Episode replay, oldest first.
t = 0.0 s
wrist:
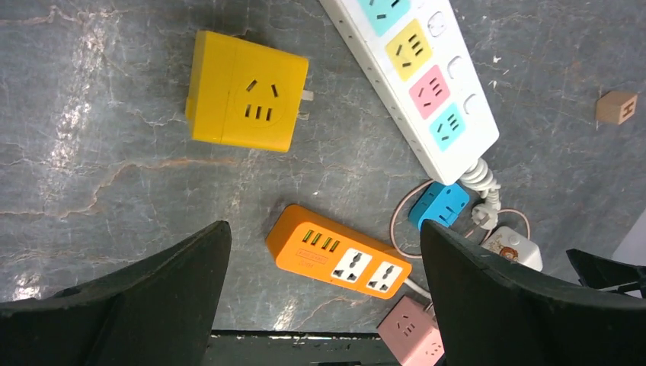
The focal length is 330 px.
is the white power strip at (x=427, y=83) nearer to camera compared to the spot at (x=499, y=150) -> Yes.
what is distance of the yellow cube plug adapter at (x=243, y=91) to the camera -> 0.182m.
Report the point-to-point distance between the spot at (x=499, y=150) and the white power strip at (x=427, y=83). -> 0.176m.
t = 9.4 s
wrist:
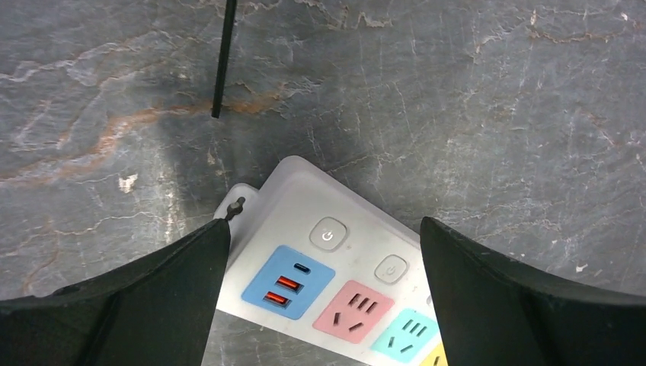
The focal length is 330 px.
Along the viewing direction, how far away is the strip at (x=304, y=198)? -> 0.140m.
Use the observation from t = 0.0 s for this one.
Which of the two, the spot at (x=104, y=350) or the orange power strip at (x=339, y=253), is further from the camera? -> The orange power strip at (x=339, y=253).
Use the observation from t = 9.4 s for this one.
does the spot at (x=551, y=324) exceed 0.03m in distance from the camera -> Yes.
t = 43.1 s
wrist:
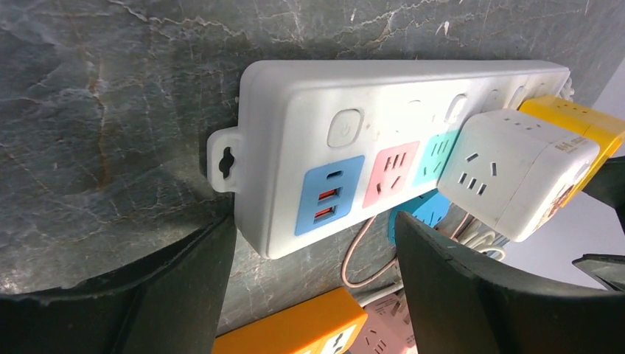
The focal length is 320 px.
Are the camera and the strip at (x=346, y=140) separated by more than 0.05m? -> Yes.
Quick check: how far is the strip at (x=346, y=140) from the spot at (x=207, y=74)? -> 0.056m.
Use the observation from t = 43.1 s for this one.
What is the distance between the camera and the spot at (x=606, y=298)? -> 0.043m.
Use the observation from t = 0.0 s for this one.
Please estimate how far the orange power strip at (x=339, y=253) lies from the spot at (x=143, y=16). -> 0.232m.
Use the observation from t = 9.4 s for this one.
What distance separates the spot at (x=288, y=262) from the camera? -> 0.150m.
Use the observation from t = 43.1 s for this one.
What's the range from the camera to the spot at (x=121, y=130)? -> 0.101m.
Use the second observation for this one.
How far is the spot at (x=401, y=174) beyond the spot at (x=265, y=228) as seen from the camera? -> 0.042m.
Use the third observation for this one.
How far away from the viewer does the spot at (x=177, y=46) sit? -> 0.099m.
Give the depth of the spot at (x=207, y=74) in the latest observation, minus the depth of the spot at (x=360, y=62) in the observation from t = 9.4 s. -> -0.044m.
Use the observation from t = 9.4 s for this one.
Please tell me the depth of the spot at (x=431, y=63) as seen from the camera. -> 0.162m.
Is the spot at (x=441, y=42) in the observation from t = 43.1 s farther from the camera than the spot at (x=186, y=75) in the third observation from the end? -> No.
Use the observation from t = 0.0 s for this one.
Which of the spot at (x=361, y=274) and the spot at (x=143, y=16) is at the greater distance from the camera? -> The spot at (x=361, y=274).
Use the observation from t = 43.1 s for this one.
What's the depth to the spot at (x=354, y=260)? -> 0.262m.
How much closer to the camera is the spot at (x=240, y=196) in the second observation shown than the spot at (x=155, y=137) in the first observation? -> 0.073m.
